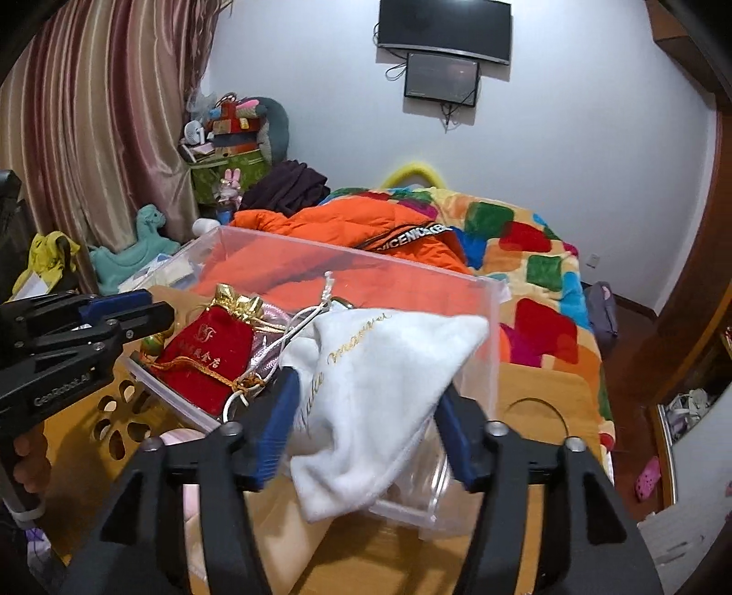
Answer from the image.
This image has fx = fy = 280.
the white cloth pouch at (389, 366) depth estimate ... 9.9 centimetres
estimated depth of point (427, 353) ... 9.8 centimetres
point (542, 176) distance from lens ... 127.7 centimetres
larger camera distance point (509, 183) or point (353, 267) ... point (509, 183)
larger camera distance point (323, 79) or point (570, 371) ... point (323, 79)
